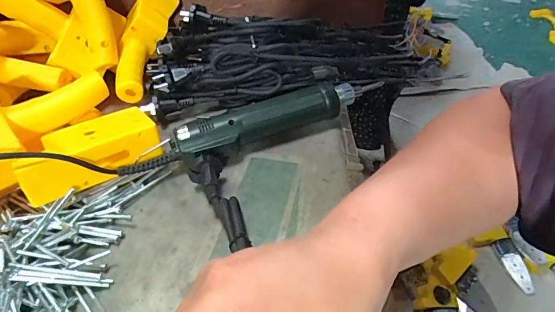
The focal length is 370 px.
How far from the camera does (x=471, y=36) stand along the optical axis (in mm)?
2264

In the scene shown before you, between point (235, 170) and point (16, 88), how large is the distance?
278mm

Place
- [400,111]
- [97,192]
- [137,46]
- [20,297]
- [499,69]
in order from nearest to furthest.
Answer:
1. [20,297]
2. [97,192]
3. [137,46]
4. [400,111]
5. [499,69]

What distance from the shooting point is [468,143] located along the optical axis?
263mm

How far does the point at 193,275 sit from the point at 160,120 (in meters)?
0.213

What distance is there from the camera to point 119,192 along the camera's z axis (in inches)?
14.38

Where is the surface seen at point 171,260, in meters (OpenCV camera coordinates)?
(-0.091, 0.090, 0.316)

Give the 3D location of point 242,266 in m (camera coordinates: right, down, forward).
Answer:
(-0.014, 0.045, 0.149)

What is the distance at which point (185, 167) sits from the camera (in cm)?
39.0

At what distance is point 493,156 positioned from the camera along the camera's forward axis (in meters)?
0.249

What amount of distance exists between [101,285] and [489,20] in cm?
281.7

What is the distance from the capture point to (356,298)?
15.6 cm

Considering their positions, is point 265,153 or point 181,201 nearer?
point 181,201

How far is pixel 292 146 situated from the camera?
1.327ft

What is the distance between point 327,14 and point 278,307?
0.454 m

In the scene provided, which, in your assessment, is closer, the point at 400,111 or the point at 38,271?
the point at 38,271

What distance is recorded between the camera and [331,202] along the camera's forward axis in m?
0.348

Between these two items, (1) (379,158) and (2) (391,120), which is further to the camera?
(2) (391,120)

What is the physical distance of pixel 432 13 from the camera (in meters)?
2.512

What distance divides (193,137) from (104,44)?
0.177 meters

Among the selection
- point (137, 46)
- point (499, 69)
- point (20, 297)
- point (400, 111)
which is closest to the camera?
point (20, 297)

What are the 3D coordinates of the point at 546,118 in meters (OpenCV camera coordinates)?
(0.175, -0.024, 0.238)

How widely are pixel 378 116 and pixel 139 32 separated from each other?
2.846 feet
